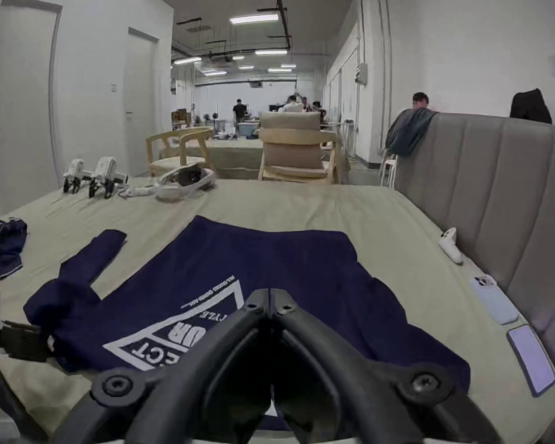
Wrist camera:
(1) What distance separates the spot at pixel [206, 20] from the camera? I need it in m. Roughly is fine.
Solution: 5.87
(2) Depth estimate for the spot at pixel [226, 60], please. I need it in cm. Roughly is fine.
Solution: 623
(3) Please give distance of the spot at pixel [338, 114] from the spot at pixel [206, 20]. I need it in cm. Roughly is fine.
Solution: 647
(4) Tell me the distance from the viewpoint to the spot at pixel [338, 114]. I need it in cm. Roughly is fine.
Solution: 589
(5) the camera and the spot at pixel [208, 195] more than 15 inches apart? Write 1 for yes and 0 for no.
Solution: 1
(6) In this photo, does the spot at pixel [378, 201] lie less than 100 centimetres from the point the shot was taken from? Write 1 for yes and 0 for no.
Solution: 1
